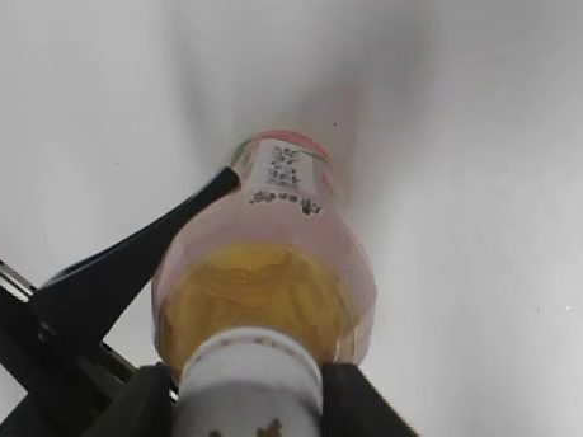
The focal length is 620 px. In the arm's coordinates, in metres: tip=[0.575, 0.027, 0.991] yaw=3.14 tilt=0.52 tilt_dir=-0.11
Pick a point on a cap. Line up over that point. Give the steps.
Cap: pixel (248, 436)
Spot straight below the gripper: (248, 412)
Offset right in the picture ≈ 0.004 m
Offset up in the picture ≈ 0.002 m
Picture right, in the arm's axes = (cos(yaw), sin(yaw)) = (cos(3.14), sin(3.14)) = (-1.000, 0.002)
Picture up, in the arm's axes = (-sin(yaw), cos(yaw)) = (-0.002, -1.000)
Move = offset right × picture right + offset up × picture up = 0.004 × (-1.000, 0.002) + 0.002 × (-0.002, -1.000) = (-0.004, -0.002) m
Goal = tip + move = (0.575, 0.027) + (-0.004, -0.002) = (0.571, 0.025) m
Distance to move = √((-0.004)² + (-0.002)²) = 0.004 m
Lined up to begin with (within 0.02 m)? 0.004 < 0.02, so yes
